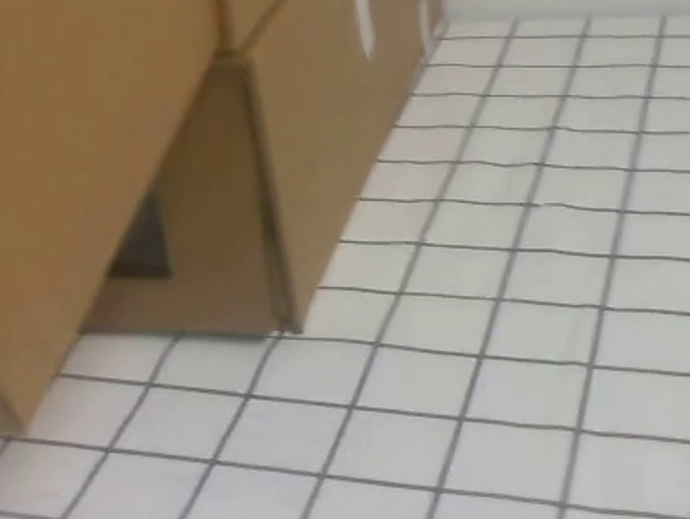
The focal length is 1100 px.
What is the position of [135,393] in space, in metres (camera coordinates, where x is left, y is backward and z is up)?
(0.093, -0.494, -0.060)

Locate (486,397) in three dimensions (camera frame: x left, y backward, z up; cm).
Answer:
(-6.0, -46.2, -5.8)

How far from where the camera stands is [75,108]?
0.326 metres

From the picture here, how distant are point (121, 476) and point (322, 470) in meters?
0.084

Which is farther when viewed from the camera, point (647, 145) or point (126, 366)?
point (647, 145)

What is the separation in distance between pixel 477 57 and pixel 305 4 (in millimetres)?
253

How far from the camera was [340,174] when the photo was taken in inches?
22.02

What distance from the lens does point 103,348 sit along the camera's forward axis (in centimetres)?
52.3

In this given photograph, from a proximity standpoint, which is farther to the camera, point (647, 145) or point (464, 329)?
point (647, 145)

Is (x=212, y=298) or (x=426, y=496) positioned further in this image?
(x=212, y=298)

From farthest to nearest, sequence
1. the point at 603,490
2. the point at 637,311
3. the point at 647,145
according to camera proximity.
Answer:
the point at 647,145 > the point at 637,311 > the point at 603,490

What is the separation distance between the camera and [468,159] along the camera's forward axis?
0.618m

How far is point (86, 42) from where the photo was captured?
32.8 centimetres

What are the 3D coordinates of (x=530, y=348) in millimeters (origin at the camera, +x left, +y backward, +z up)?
(-82, -483, -39)

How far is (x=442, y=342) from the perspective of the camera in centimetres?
49.4

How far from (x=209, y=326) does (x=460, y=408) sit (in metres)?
0.127

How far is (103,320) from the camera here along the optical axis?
0.527 metres

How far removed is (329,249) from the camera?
1.813ft

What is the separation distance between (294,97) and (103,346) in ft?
0.496

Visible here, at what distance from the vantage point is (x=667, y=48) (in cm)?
69.4

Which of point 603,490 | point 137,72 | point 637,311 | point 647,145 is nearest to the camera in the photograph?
point 137,72

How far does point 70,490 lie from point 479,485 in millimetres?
166

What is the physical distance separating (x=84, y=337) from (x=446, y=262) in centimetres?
17.9
